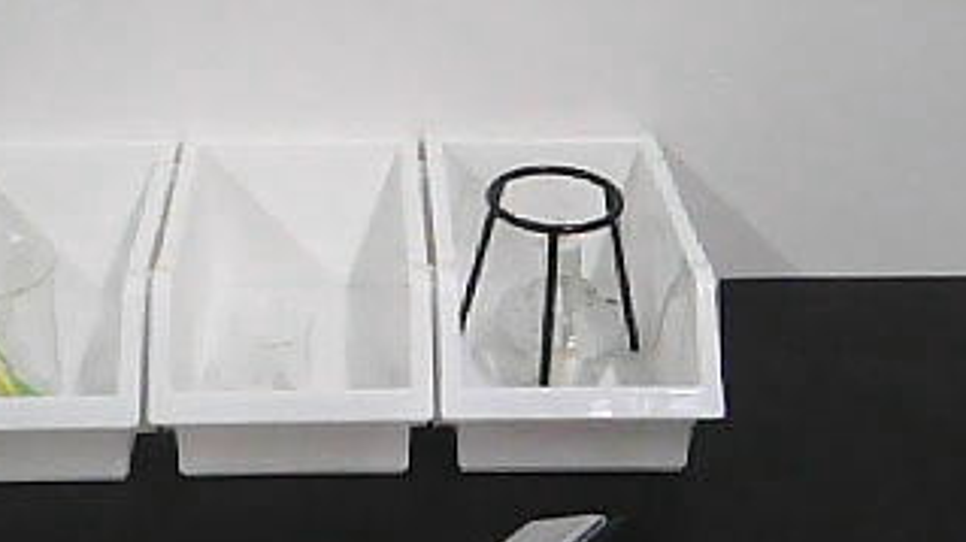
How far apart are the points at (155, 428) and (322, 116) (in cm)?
26.7
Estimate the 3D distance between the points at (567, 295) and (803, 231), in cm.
21.7
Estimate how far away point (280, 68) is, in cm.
96.7
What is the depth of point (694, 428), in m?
0.814
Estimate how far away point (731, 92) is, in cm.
98.1
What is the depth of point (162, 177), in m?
0.949
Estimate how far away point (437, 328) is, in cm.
81.7
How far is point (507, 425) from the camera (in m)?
0.817
